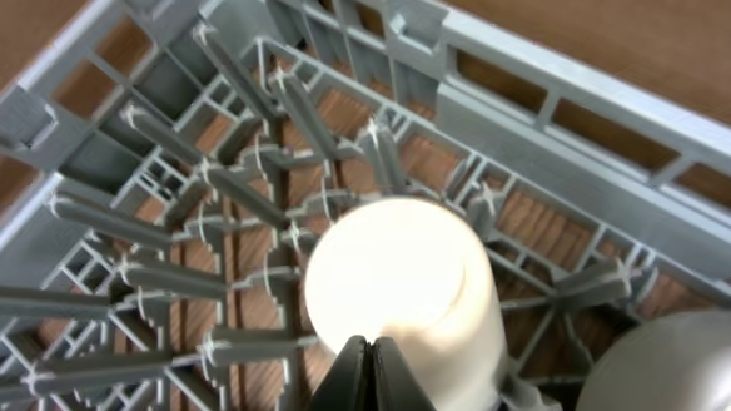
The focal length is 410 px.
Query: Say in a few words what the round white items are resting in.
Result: A grey plastic rack
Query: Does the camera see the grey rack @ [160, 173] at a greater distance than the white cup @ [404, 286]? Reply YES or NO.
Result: YES
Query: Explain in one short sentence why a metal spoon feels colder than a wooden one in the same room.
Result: Metal conducts heat away from your hand faster than wood does.
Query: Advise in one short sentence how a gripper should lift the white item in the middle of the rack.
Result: Grip it gently by its sides and lift it straight up, clear of the prongs.
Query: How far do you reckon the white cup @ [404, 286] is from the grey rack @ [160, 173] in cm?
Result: approx. 22.5 cm
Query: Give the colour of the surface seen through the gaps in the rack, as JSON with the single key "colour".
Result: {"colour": "brown"}
